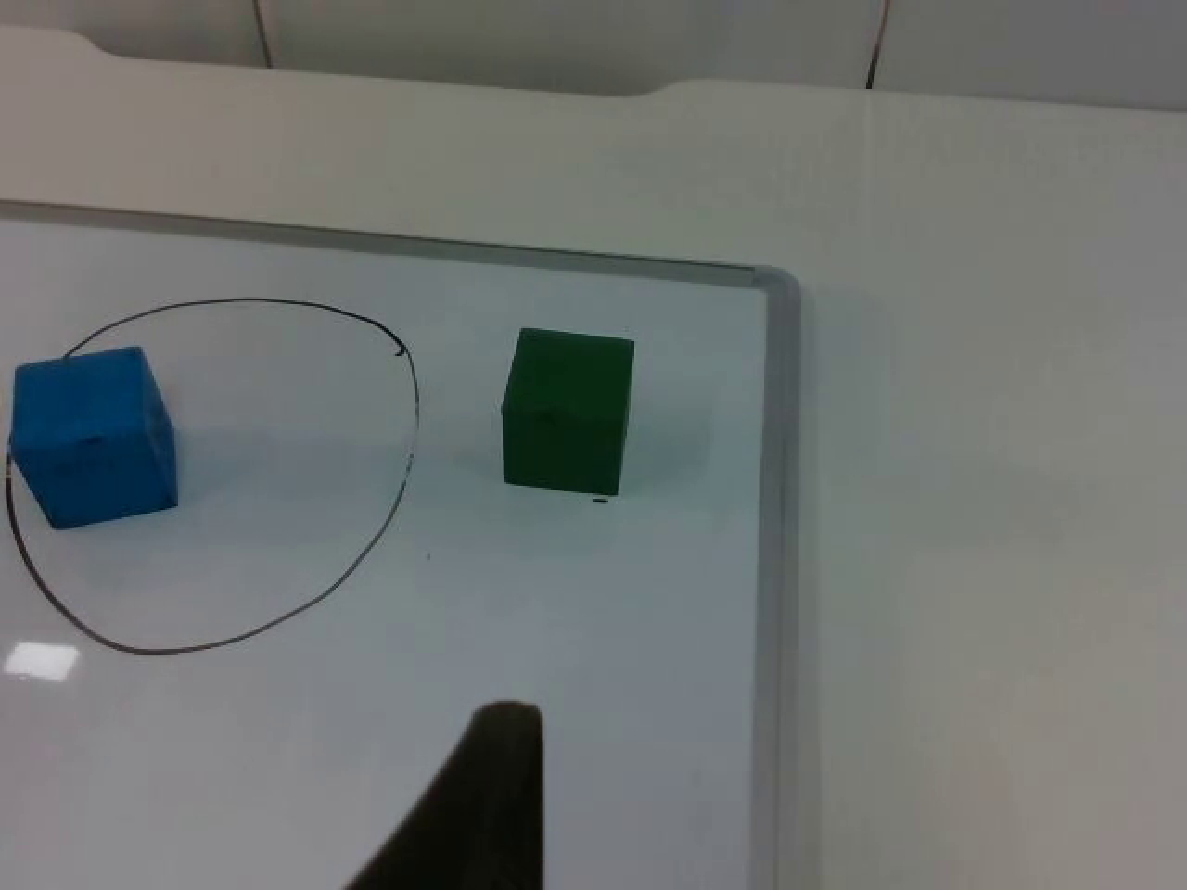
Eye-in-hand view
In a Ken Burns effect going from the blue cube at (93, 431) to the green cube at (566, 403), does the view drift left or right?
right
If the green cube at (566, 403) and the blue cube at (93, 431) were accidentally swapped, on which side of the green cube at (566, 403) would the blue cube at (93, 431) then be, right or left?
right
